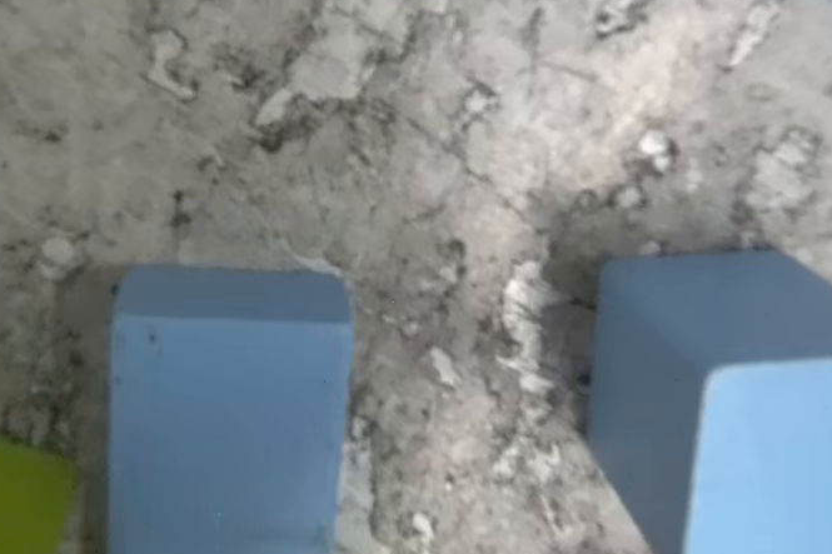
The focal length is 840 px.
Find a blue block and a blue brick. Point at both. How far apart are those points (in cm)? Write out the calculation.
Blue block: at (765, 394), depth ≈ 9.1 cm
Blue brick: at (232, 348), depth ≈ 9.5 cm
Offset across the image ≈ 5.8 cm
Depth offset = 9.5 − 9.1 = 0.4 cm
Straight-line distance = √(offset across the image² + depth offset²) = √(5.8² + 0.4²) = 5.8 cm
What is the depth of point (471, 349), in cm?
11.7
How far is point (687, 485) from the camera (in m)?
0.09
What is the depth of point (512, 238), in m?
0.11
